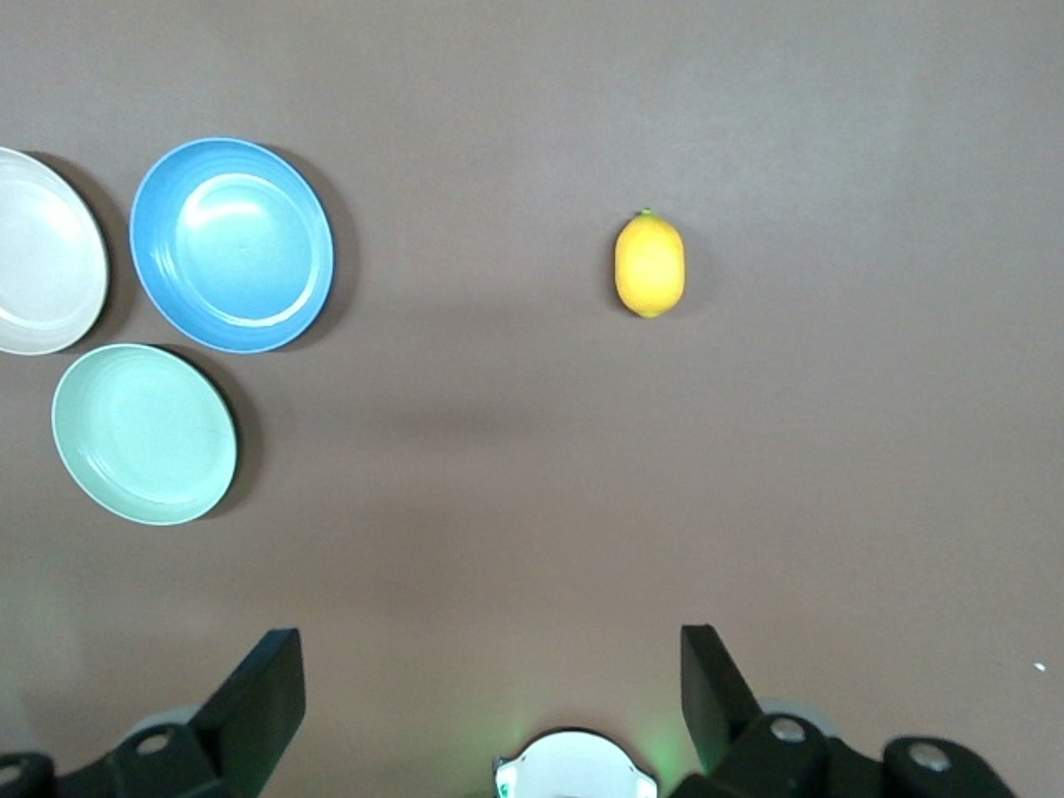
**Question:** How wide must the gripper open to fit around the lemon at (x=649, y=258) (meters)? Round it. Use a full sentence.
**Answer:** The breadth of the lemon at (x=649, y=258) is about 0.06 meters.

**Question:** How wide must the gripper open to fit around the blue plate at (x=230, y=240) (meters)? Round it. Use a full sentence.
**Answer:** The breadth of the blue plate at (x=230, y=240) is about 0.19 meters.

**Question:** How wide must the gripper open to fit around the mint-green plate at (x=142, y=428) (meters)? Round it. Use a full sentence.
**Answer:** The breadth of the mint-green plate at (x=142, y=428) is about 0.20 meters.

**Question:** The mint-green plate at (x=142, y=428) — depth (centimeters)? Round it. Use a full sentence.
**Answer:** The mint-green plate at (x=142, y=428) appears at a camera distance of 67 centimeters.

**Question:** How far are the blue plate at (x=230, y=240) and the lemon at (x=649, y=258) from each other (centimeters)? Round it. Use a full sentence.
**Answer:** The direct distance between the blue plate at (x=230, y=240) and the lemon at (x=649, y=258) works out to 39 centimeters.

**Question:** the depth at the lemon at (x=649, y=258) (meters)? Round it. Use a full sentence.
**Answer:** Along the camera's viewing axis, the lemon at (x=649, y=258) is 0.54 meters out.

